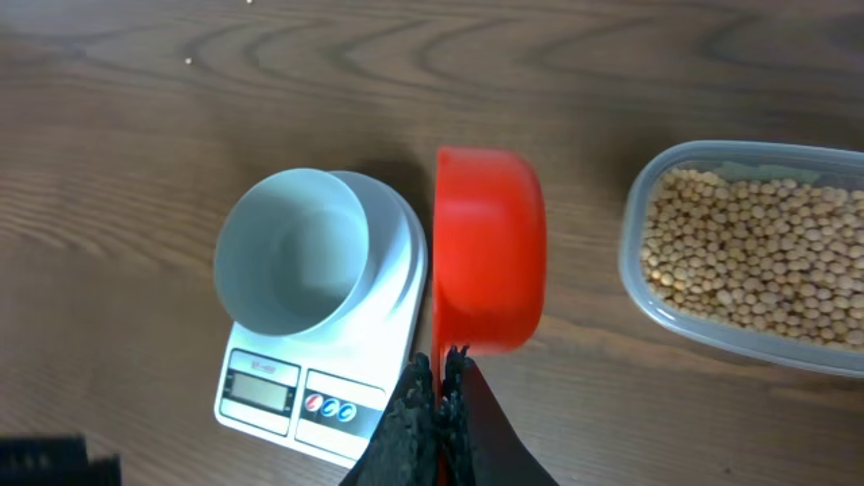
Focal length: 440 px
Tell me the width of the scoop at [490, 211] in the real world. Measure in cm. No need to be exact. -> About 3 cm across.
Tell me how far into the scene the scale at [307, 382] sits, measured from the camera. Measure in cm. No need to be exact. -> Estimated at 34 cm.
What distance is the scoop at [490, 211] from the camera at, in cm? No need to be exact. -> It's roughly 10 cm from the lens.
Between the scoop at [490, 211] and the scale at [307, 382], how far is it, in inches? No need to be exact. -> About 11 in, straight-line.
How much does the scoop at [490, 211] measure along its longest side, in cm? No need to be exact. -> About 5 cm.
